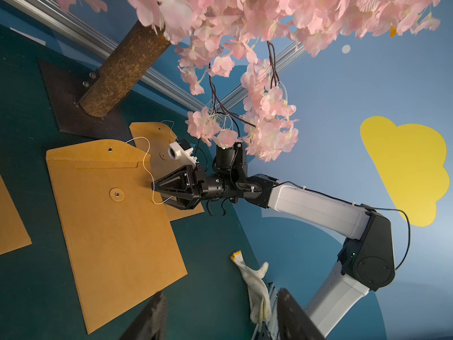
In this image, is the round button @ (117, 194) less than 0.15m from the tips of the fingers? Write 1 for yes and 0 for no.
0
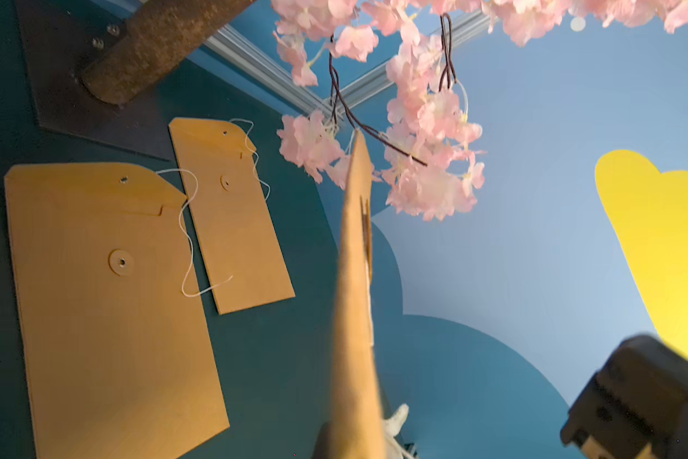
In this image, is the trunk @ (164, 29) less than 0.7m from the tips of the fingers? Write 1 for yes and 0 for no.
1
